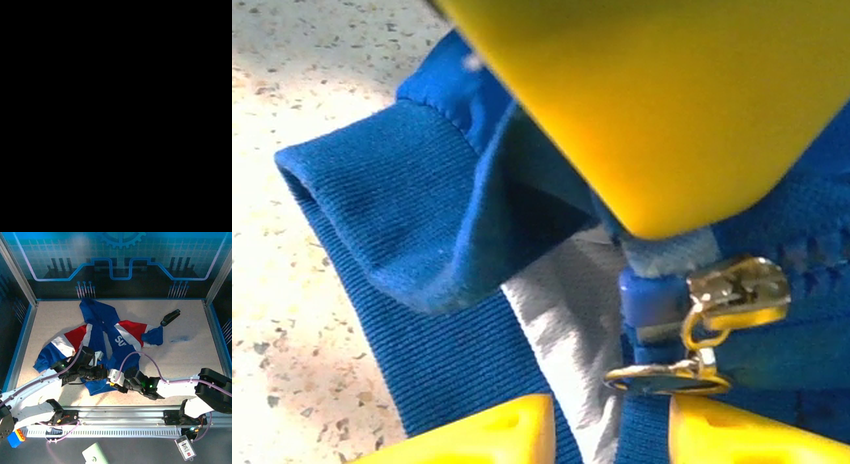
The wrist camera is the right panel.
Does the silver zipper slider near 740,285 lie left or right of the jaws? From what I can see, right.
